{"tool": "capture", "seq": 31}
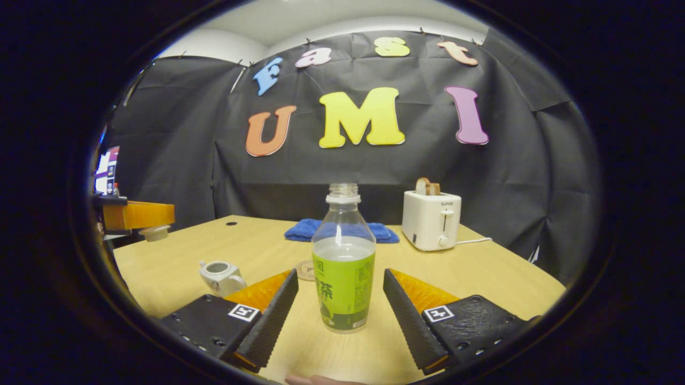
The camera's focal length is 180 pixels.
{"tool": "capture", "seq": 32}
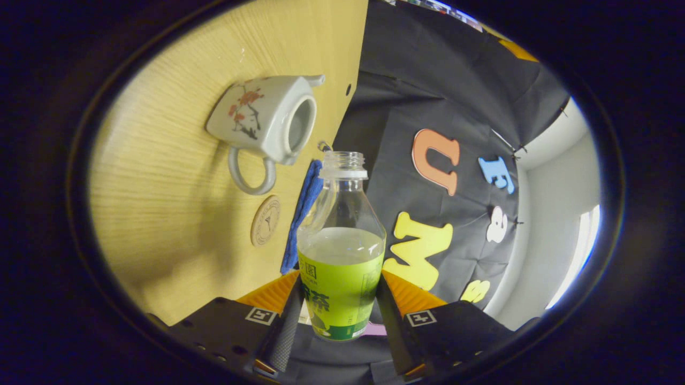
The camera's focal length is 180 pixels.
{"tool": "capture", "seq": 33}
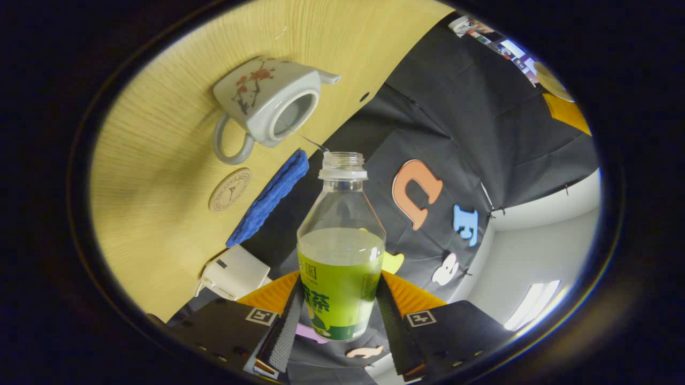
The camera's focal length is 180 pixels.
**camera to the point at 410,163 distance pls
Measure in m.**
Approximately 0.825 m.

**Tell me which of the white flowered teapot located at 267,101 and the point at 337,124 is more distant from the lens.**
The point at 337,124.

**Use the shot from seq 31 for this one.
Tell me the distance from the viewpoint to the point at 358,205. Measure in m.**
Approximately 0.697 m.

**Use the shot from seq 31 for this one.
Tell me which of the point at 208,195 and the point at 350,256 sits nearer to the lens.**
The point at 350,256.

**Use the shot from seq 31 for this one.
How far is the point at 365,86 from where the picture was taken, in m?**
Approximately 0.645 m.

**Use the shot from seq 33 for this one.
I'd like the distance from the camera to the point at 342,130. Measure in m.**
Approximately 0.723 m.

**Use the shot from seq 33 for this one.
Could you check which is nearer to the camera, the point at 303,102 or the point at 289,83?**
The point at 289,83.

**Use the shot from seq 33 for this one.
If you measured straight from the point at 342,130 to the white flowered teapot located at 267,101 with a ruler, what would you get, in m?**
Approximately 0.711 m.

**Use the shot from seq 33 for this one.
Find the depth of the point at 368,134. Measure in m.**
Approximately 0.761 m.

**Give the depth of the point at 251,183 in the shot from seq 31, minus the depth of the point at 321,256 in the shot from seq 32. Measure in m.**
0.759 m.

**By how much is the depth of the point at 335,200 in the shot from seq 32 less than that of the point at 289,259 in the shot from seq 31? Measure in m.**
0.263 m.

